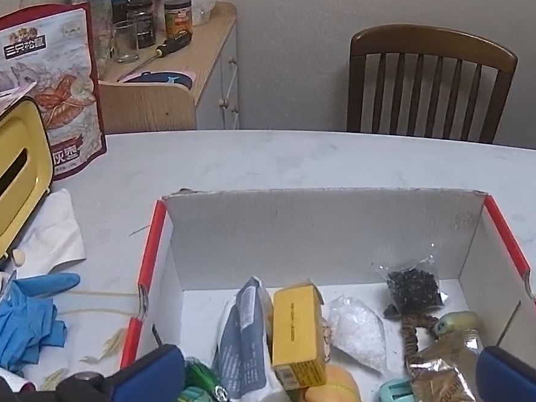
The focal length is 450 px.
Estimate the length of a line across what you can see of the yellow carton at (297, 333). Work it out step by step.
Physical size ≈ 8.0 cm
Endpoints: (295, 285), (301, 396)
Apparent size = sqrt((301 - 295)^2 + (396 - 285)^2) = 111 px
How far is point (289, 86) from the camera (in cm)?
122.6
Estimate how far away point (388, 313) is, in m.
0.40
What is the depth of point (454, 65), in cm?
112.6
